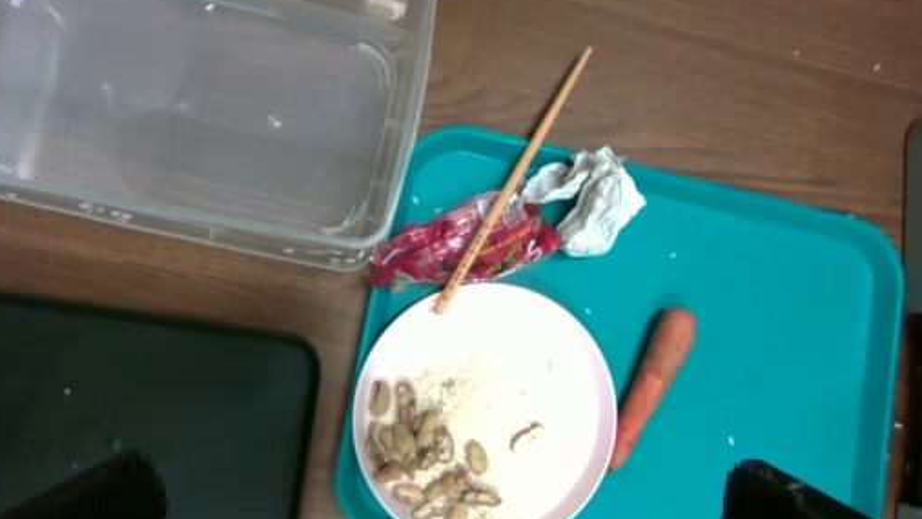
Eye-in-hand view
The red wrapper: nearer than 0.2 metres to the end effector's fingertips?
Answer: No.
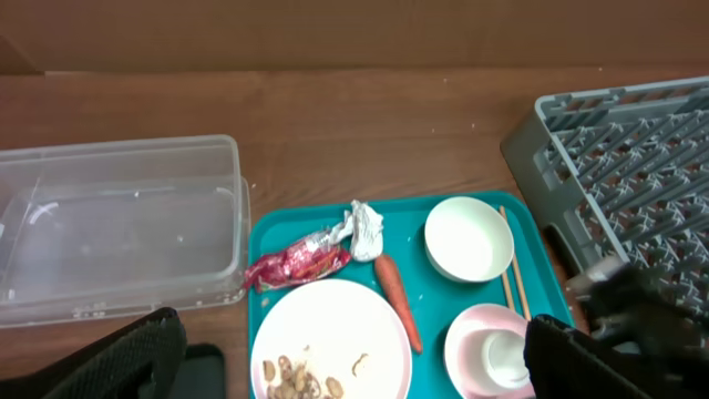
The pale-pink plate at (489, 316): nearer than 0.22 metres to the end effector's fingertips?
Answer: No.
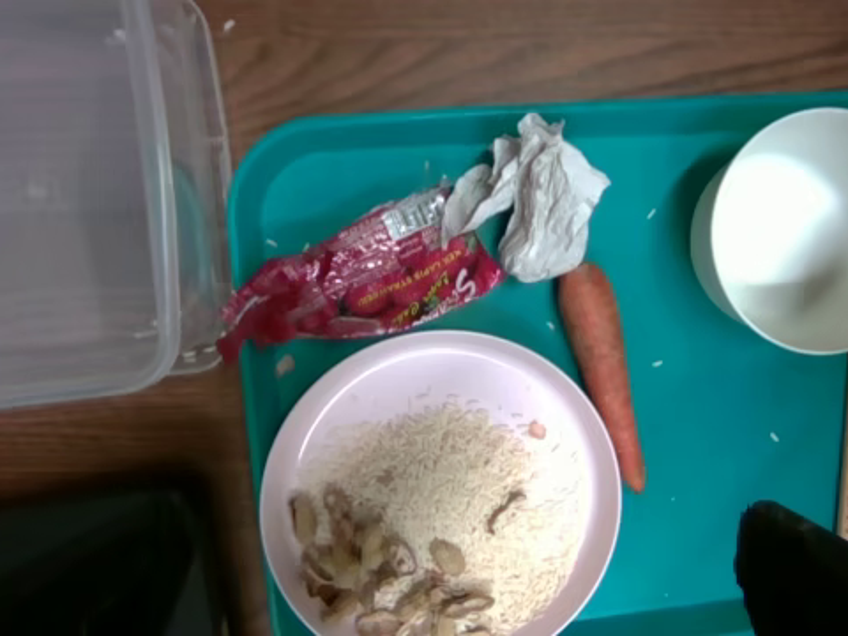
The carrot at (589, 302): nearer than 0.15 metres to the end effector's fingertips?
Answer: No.
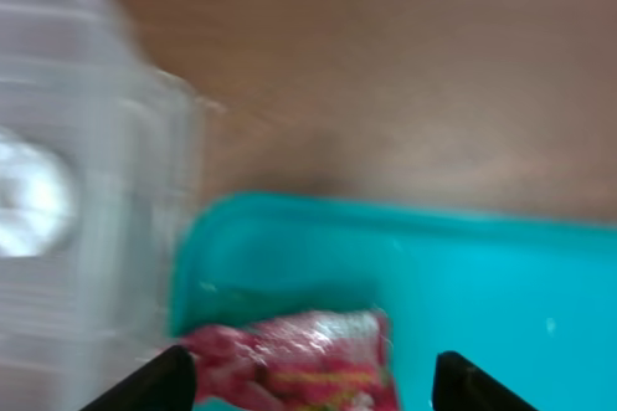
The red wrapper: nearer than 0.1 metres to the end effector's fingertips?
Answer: No.
